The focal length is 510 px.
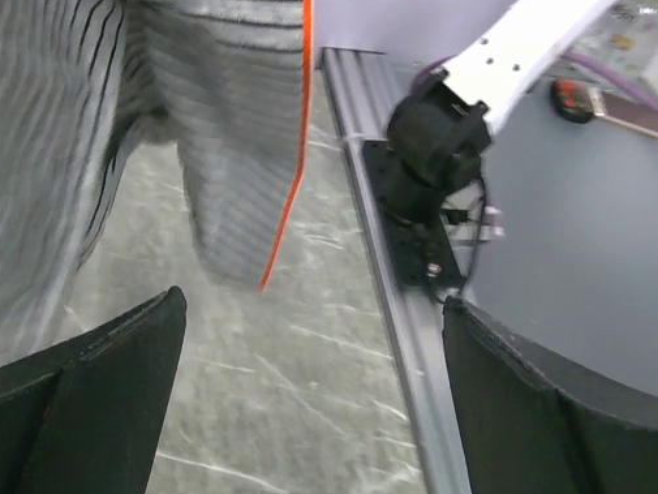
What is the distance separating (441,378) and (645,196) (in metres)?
0.43

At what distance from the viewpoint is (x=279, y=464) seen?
1.208ft

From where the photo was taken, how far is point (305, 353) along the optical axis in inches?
16.72

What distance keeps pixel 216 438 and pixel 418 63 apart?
23.03 inches

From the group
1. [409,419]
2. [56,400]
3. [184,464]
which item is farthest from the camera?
[409,419]

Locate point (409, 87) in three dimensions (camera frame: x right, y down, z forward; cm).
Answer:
(11.0, -21.7, 69.3)

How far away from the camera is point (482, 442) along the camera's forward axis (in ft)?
0.36

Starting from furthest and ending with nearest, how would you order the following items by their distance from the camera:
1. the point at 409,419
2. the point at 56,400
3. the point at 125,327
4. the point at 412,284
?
the point at 412,284 → the point at 409,419 → the point at 125,327 → the point at 56,400

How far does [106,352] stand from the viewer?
100mm

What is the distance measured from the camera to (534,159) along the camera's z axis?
2.161 feet

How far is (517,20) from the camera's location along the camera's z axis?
40.9cm

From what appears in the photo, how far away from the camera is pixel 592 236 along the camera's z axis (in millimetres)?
593

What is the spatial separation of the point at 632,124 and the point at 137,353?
2.760ft

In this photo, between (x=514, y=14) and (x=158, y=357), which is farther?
(x=514, y=14)

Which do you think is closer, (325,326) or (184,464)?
(184,464)

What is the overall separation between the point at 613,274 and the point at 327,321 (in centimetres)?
33.9

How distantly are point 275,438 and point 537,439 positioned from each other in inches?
12.88

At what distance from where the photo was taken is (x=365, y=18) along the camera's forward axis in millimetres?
678

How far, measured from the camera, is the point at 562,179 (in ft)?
2.12

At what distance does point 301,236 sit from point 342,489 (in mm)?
230

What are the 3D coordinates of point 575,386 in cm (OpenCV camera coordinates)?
(4.0, 2.3, 8.2)

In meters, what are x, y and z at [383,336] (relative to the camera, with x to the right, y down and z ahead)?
(0.048, 0.079, 0.451)

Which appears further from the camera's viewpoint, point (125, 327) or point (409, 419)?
point (409, 419)
